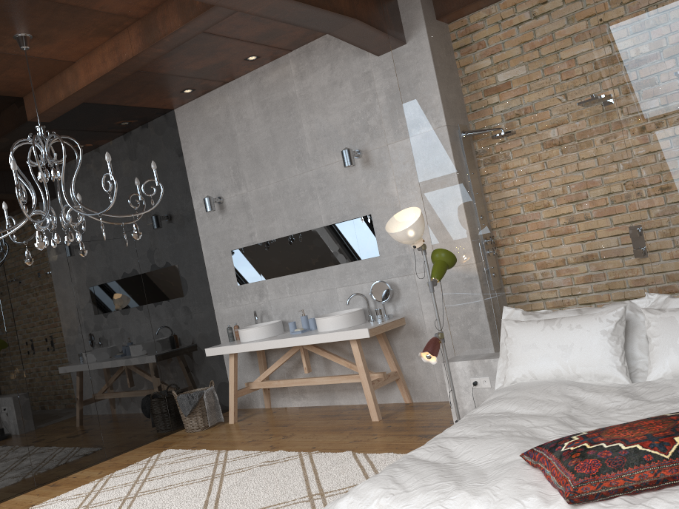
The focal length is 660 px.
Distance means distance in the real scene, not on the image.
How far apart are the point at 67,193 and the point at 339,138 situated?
2.57 m

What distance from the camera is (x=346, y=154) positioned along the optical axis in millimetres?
5622

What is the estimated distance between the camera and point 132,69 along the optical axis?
5136 millimetres

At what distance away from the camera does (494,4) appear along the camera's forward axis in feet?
14.0

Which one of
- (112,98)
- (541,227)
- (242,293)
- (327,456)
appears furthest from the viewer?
(242,293)

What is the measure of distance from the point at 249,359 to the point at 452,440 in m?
4.18

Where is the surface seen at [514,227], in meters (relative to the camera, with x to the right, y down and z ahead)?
(1.16, -0.18, 4.37)

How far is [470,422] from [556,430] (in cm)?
46

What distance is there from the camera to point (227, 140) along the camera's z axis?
22.2 feet

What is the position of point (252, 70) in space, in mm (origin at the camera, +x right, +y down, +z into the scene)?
(-855, -1815, 6458)

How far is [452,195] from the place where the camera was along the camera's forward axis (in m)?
4.61

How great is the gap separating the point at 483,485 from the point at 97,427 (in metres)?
4.47

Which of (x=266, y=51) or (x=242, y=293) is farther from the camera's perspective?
(x=242, y=293)

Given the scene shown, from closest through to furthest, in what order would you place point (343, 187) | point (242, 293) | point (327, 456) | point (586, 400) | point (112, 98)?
1. point (586, 400)
2. point (327, 456)
3. point (343, 187)
4. point (112, 98)
5. point (242, 293)

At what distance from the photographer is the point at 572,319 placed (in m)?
3.70

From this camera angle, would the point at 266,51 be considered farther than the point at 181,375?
No

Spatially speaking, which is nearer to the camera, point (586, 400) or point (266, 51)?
point (586, 400)

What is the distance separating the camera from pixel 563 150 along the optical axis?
13.5ft

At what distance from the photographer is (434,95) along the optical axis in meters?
4.61

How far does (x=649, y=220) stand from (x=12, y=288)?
4886mm

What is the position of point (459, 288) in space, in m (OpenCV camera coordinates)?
(0.85, 0.24, 4.66)

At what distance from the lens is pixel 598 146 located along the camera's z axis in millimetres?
3990

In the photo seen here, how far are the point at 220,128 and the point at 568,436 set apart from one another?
5278 mm
